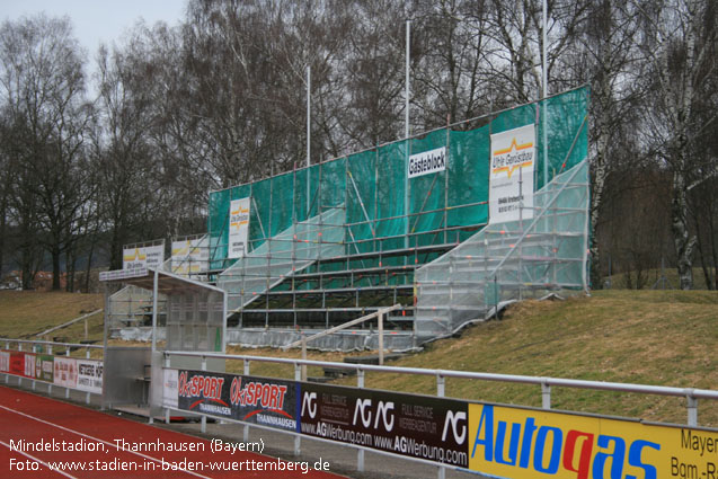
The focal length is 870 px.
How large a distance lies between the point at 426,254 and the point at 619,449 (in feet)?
70.6

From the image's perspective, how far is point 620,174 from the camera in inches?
1395

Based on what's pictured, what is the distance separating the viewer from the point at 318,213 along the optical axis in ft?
116

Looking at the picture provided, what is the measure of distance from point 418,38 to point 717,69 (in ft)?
40.1

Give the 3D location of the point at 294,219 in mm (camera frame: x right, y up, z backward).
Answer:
(-2491, 787, -33594)

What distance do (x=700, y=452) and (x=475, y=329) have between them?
15137 mm

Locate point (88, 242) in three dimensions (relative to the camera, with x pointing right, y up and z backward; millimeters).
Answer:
(-19863, -248, -63625)

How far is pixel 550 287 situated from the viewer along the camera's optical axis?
76.0 ft

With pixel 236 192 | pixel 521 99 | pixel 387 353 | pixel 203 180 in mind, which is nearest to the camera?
pixel 387 353

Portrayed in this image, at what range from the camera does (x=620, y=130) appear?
33.5m

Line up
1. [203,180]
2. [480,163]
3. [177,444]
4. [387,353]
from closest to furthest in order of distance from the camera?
[177,444], [387,353], [480,163], [203,180]

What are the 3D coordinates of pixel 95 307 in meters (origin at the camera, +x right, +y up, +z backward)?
(-14.59, -3.74, -47.94)

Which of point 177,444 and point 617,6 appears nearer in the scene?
point 177,444

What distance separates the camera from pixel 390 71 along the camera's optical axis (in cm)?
4047

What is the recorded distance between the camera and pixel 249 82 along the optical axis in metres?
44.6

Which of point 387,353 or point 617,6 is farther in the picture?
point 617,6

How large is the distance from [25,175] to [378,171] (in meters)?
35.3

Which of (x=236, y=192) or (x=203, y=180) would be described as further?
(x=203, y=180)

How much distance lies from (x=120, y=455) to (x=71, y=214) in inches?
2015

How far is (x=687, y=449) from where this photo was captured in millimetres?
6410

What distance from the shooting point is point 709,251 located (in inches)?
1912

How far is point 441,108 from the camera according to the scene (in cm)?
3919

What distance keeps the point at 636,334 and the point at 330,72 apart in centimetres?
3058
